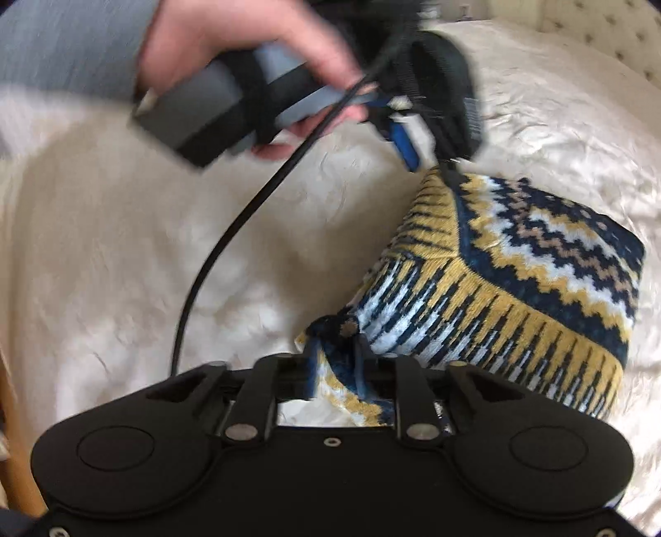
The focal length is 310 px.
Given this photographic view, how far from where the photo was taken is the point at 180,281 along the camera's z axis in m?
0.205

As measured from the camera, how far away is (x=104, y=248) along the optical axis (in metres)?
0.219

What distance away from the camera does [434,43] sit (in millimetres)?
98

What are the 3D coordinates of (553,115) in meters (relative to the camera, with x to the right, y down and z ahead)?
(0.344, -0.247, 0.345)

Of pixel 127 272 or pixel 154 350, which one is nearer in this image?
pixel 154 350

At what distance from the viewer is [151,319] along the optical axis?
0.189 metres

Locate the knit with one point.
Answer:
[517, 264]

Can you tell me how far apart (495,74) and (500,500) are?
625 millimetres

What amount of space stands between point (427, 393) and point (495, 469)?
31 mm

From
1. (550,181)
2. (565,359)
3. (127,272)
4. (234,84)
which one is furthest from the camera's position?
(550,181)

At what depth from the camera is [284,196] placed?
24.2 centimetres

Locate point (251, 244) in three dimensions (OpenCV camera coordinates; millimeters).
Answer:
(-61, -20, 218)

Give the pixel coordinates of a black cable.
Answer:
[215,256]

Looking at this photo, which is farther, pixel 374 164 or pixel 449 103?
pixel 374 164

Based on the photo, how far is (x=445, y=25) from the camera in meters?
0.639

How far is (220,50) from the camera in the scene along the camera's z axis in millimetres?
87

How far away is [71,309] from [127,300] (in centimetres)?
6.0

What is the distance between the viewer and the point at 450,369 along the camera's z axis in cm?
8.5

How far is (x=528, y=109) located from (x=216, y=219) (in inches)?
17.72
